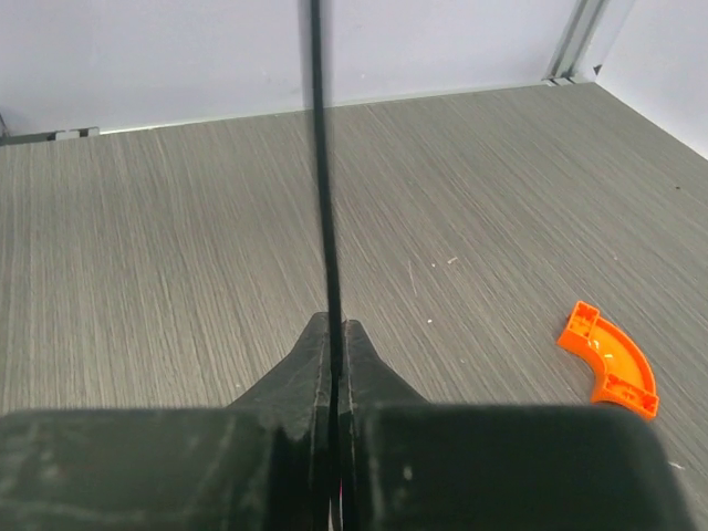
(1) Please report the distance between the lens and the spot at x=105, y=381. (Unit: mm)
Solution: 280 mm.
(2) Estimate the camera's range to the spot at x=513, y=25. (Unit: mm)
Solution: 647 mm.
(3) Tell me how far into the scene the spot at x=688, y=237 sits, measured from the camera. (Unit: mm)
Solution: 439 mm.
